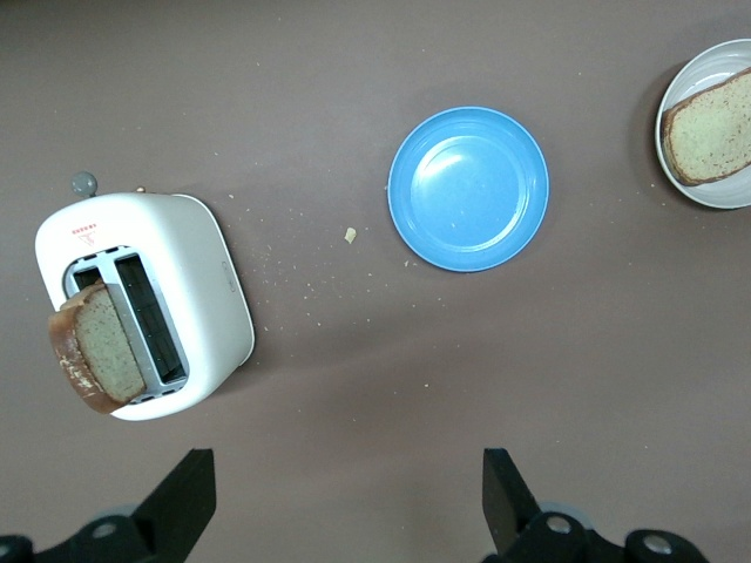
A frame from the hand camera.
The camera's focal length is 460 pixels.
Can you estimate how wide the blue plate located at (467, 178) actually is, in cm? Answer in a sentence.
The physical width of the blue plate located at (467, 178) comes out to 19.8 cm.
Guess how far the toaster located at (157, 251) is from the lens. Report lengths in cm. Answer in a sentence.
In camera coordinates, the toaster located at (157, 251) has a depth of 42.3 cm.
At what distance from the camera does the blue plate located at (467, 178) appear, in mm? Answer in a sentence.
The z-distance from the camera to the blue plate located at (467, 178) is 568 mm.
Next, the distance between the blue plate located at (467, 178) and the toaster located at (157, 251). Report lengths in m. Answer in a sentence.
From the blue plate located at (467, 178) to the toaster located at (157, 251) it is 0.364 m.
